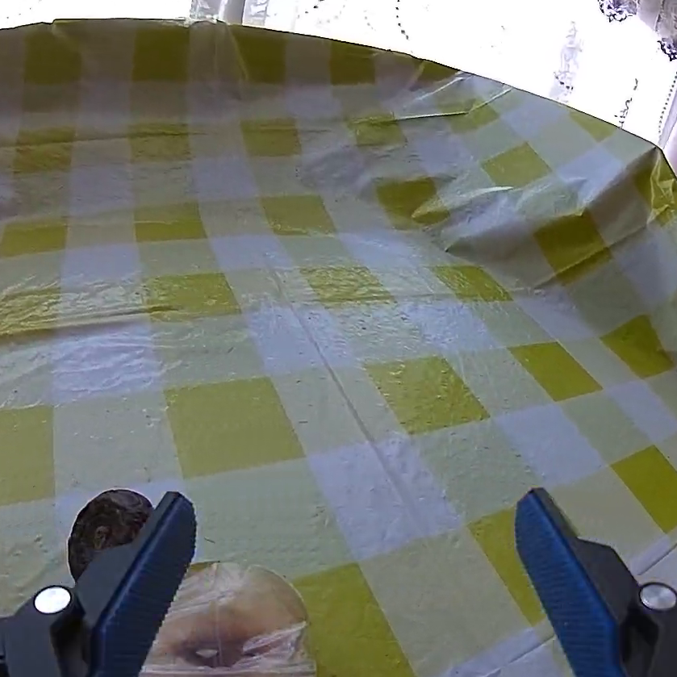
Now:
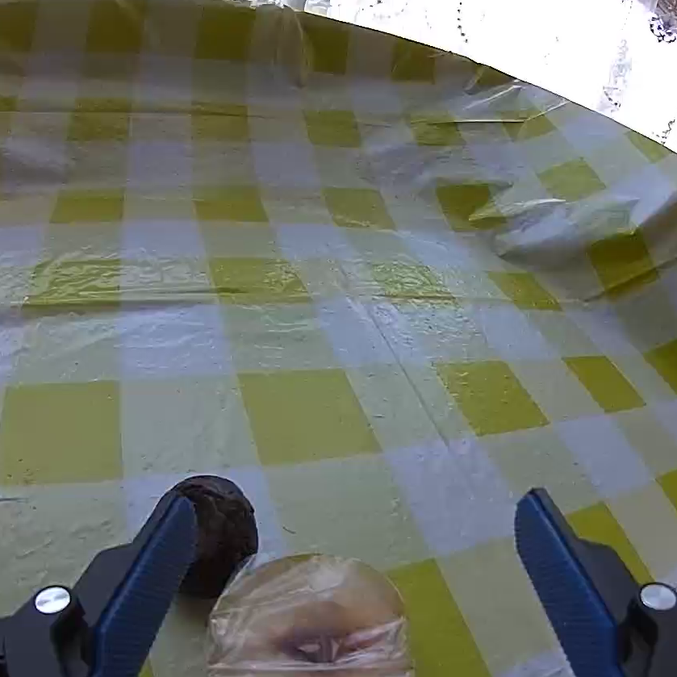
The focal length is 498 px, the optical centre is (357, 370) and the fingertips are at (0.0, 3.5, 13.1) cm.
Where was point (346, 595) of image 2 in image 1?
[245, 600]
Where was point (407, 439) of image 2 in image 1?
[332, 442]
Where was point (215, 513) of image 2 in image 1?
[121, 525]
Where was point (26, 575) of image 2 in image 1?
out of view
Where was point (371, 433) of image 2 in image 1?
[295, 439]
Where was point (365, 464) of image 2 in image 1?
[288, 470]
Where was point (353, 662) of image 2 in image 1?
[250, 666]
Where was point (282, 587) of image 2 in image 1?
[183, 594]
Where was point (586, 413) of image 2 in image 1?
[532, 403]
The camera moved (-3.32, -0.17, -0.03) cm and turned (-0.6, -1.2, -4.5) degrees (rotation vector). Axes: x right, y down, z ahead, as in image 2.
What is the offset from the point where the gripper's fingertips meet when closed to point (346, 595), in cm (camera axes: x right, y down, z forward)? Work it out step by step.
Same point in image 1: (245, 600)
Lens distortion: too large to triangulate
Estimated depth ~ 13.9 cm
Right of the camera ~ -0.3 cm
Down from the camera ~ 6.7 cm
From the fingertips = (right, down, depth) - fingertips = (-0.3, 6.7, 13.9) - (0.0, 3.5, 13.1) = (-0.3, 3.2, 0.8) cm
Between the fingers? no
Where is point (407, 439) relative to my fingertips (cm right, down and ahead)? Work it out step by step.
Same point in image 1: (332, 442)
Lens distortion: small
Corrected for the turn = (332, 442) rotated by (0.6, 1.2, 4.5) degrees = (337, 435)
Disparity in x = 337 - 407 = -70 px
Pixels from centre = 337 - 357 = -20 px
Depth = (focal length * move right - pixels from centre * move ahead) / disparity = (498 * (-3.32) - (-20) * (-0.03)) / (-70) = (-1653.36 - 0.6) / (-70) = -1653.96 / (-70) = 23.6 cm
Right of the camera = (x - centre x) * depth / focal length = (407 - 357) * 23.6 / 498 = 2.4 cm
Down from the camera = (y - centre y) * depth / focal length = (439 - 370) * 23.6 / 498 = 3.3 cm
From the fingertips = (right, down, depth) - fingertips = (2.4, 3.3, 23.6) - (0.0, 3.5, 13.1) = (2.4, -0.2, 10.5) cm
Between the fingers? no
